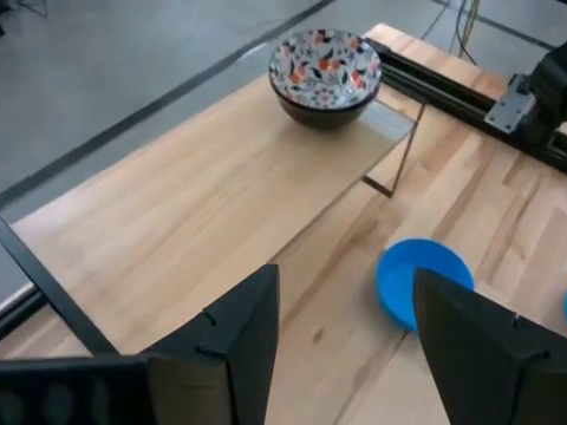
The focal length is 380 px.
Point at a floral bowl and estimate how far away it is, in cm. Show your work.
Position in the image: (325, 65)
Edge pixels: (269, 78), (379, 78)
Span in pixels = 379 − 269 = 110 px
Physical span ≈ 11.7 cm
Distance from the camera = focal length × physical span / span in pixels = 380 × 11.7 / 110 = 40.4 cm
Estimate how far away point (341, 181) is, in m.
0.404
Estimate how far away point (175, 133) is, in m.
0.426
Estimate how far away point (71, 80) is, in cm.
201.0
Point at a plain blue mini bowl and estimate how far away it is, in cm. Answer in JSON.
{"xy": [411, 254], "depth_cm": 50.6}
